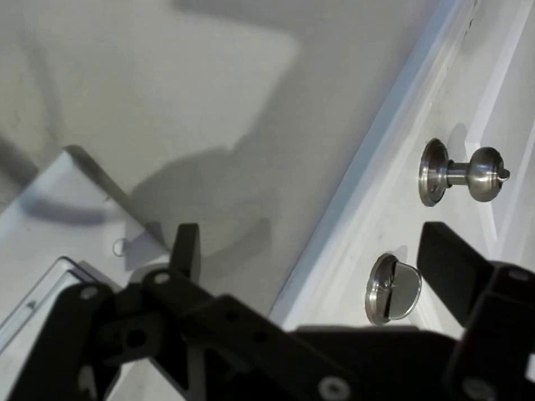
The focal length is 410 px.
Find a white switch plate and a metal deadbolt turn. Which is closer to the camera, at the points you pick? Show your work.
White switch plate: pixel (16, 261), depth: about 13.1 cm
Metal deadbolt turn: pixel (392, 289), depth: about 34.8 cm
Depths: 13.1 < 34.8
Closer to the camera: white switch plate
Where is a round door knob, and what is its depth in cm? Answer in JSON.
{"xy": [485, 174], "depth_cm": 37.0}
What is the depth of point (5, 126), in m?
0.130
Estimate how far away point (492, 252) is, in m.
0.639
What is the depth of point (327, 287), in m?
0.261
